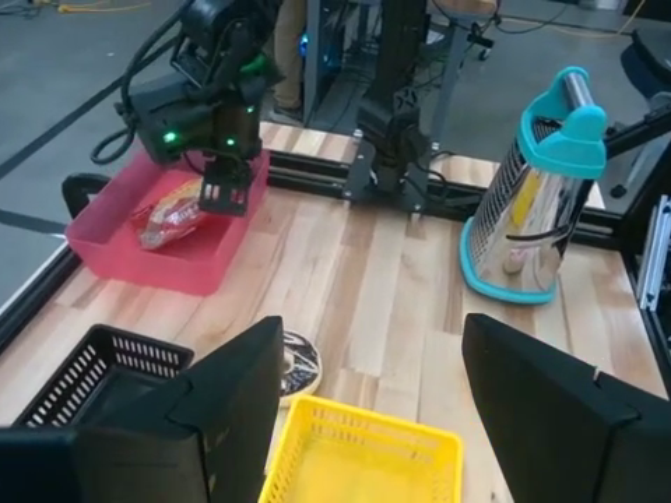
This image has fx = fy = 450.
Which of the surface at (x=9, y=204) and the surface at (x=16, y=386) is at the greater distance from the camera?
the surface at (x=9, y=204)

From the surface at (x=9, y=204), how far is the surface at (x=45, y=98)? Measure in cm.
around 97.7 cm

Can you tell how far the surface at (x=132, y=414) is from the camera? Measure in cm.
around 6.0 cm

